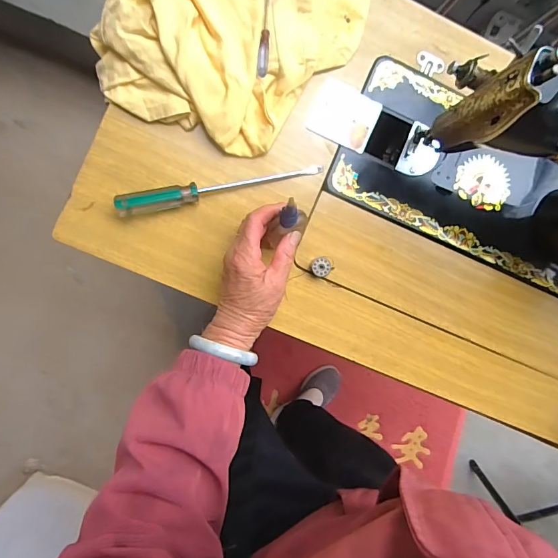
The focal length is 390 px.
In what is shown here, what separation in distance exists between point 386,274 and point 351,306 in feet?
0.19

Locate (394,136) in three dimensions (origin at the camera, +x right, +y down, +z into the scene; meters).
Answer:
(0.148, -0.185, 0.497)

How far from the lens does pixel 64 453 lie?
3.689 feet

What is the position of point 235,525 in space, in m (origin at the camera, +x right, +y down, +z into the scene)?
(-0.048, 0.265, 0.435)

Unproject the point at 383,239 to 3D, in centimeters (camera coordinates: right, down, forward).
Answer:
(12.5, -4.8, 47.1)

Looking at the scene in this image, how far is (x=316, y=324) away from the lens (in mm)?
471

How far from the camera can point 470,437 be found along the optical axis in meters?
1.31

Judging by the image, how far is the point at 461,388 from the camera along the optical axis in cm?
49.8

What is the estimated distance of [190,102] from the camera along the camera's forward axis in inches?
15.95

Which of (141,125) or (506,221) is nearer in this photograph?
(141,125)

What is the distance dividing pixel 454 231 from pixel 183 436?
15.03 inches

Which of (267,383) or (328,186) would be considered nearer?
(328,186)

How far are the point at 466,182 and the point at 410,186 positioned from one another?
69mm

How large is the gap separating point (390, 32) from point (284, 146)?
0.623 ft

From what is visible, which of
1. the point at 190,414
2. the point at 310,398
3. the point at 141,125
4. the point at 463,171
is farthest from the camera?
the point at 310,398

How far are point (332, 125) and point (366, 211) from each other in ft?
0.36

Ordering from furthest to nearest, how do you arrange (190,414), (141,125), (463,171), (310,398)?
(310,398), (463,171), (141,125), (190,414)

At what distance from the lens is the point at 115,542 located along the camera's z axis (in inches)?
11.55

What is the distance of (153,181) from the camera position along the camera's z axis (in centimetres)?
42.5

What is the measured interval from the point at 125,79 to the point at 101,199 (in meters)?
0.13

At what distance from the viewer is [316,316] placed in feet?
1.54

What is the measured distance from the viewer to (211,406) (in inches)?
13.69

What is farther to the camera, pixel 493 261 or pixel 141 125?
pixel 493 261
